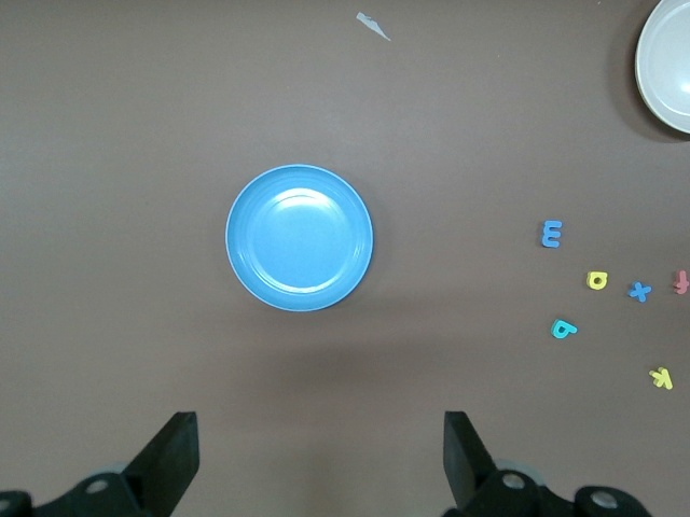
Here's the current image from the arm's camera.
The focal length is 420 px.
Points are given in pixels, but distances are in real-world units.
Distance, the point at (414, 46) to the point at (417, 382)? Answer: ~465 millimetres.
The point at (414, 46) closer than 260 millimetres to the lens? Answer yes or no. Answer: No.
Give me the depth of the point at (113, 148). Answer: ~569 millimetres.
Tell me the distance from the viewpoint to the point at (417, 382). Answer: ~608 millimetres.
